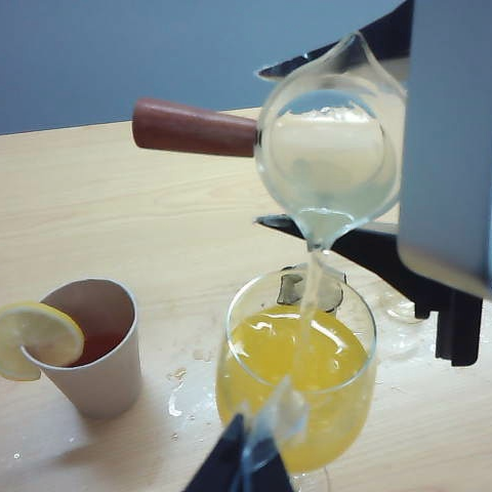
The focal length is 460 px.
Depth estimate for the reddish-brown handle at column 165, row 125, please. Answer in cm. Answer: Around 17 centimetres.
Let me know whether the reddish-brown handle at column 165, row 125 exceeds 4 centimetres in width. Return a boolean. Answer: false
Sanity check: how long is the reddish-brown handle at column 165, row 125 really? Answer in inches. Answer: About 2 inches, I think.
